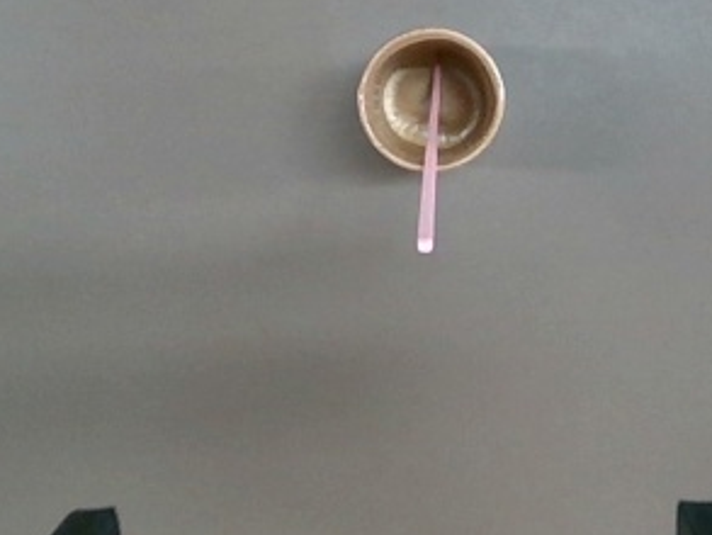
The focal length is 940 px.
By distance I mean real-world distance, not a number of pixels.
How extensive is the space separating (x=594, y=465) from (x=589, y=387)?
0.188 ft

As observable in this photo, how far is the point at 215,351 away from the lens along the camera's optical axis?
0.687 metres

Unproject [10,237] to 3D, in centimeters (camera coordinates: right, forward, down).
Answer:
(-23.9, 68.8, -2.3)

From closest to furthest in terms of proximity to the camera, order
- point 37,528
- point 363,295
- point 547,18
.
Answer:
point 547,18 → point 363,295 → point 37,528

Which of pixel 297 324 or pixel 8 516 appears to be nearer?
pixel 297 324

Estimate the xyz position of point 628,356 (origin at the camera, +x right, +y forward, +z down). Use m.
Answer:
(0.193, 0.656, 0.063)

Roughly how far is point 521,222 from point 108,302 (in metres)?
0.295

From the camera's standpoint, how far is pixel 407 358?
67.3 cm

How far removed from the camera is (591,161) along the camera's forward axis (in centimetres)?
63.4

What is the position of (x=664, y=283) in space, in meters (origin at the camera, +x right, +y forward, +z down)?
(0.217, 0.644, 0.011)

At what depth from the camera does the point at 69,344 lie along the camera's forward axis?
697 mm

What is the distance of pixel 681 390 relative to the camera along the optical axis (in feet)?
2.152

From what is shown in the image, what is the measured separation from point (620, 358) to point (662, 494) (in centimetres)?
10.5

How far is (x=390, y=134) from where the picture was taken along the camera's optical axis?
615 millimetres

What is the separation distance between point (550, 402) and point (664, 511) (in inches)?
4.57

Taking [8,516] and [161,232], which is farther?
[8,516]

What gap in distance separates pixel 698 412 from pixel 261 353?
1.026ft

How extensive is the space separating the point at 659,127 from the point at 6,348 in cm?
48.5

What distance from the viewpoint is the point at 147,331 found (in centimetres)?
68.9

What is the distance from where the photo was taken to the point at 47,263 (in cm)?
68.8

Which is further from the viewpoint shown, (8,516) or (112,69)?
(8,516)

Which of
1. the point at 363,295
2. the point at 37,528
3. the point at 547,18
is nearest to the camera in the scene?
the point at 547,18

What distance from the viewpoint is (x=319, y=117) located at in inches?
25.57
